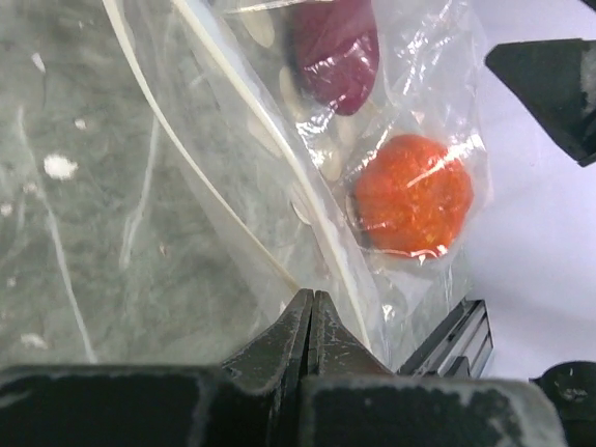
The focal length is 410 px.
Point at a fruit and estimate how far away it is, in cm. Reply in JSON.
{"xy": [413, 192], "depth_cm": 24.0}
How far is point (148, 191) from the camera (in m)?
0.133
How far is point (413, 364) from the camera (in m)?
0.333
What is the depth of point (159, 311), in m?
0.130
